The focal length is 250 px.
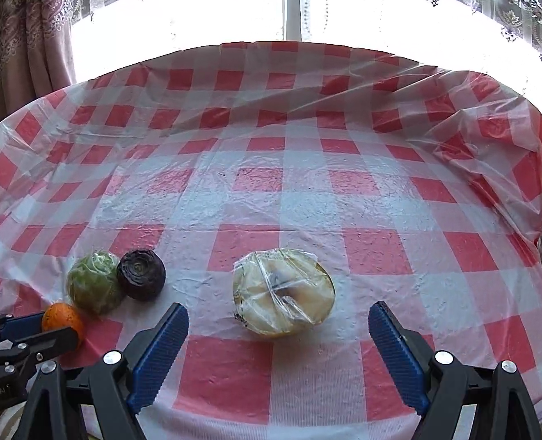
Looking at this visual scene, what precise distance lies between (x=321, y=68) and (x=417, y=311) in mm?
505

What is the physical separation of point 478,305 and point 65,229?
0.458 m

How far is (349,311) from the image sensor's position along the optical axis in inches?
6.40

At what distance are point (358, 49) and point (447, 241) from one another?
46.6 centimetres

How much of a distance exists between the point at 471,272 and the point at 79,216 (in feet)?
1.484

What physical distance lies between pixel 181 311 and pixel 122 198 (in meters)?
0.249

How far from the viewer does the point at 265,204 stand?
26.0 cm

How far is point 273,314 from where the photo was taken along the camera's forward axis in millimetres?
135

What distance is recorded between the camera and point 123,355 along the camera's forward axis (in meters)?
0.065

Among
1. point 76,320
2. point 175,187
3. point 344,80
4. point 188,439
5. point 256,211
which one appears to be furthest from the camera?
point 344,80

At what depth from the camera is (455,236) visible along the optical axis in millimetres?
215

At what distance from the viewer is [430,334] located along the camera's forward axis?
0.459 feet

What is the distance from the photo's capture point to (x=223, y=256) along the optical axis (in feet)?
0.678

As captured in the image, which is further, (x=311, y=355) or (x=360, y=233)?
(x=360, y=233)

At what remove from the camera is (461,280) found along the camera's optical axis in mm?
172

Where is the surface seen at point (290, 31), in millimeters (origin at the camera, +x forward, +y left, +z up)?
(536, -46, 506)

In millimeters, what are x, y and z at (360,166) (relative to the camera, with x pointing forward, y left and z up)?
(323, -120, 74)

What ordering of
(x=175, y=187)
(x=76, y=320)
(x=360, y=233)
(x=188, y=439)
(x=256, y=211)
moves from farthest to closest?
(x=175, y=187), (x=256, y=211), (x=360, y=233), (x=76, y=320), (x=188, y=439)

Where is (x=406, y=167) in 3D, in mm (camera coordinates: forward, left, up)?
(328, -198, 81)

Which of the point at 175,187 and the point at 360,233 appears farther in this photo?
the point at 175,187

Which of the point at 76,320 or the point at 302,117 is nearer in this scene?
the point at 76,320

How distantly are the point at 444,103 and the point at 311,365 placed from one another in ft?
1.532

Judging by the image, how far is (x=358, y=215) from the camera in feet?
0.800
